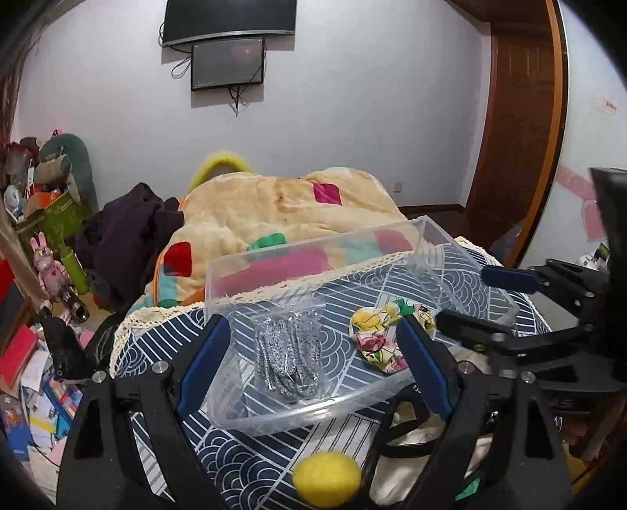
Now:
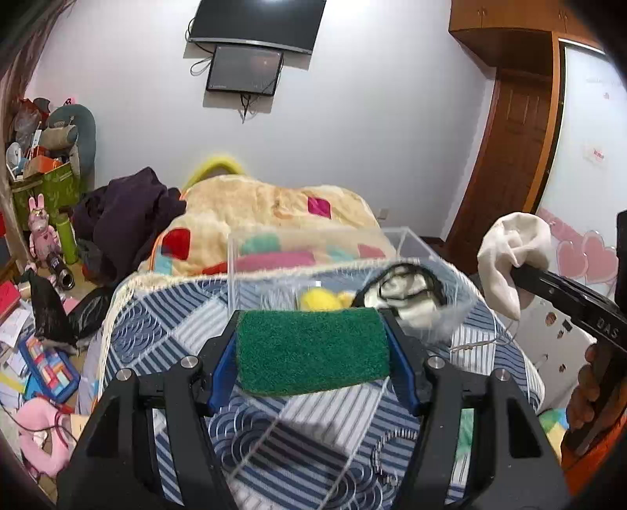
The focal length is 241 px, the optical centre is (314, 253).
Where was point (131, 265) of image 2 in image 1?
[138, 289]
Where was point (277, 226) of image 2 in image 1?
[283, 222]
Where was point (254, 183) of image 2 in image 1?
[254, 178]
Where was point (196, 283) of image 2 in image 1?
[189, 314]
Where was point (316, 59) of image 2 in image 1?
[300, 38]
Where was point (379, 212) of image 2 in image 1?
[393, 187]
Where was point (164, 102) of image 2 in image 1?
[151, 112]
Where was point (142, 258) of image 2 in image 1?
[147, 280]
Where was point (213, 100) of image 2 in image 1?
[201, 99]
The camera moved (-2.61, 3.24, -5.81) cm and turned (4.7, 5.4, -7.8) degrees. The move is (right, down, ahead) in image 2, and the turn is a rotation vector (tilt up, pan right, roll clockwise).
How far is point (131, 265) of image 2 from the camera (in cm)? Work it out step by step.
Same point in image 1: (138, 289)
Lens distortion: too large to triangulate
Depth by eye: about 48.8 cm
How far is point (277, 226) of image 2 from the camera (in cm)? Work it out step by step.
Same point in image 1: (283, 222)
Lens distortion: small
Without the rotation = (283, 222) rotated by (-4.7, -5.4, 7.8) degrees = (263, 236)
Disparity in x = 263 - 277 = -14 px
Pixels from centre = 263 - 314 = -51 px
Depth = (focal length * move right - pixels from centre * move ahead) / disparity = (241 * (-2.61) - (-51) * (-5.81)) / (-14) = (-629.01 - 296.31) / (-14) = -925.32 / (-14) = 66.1 cm
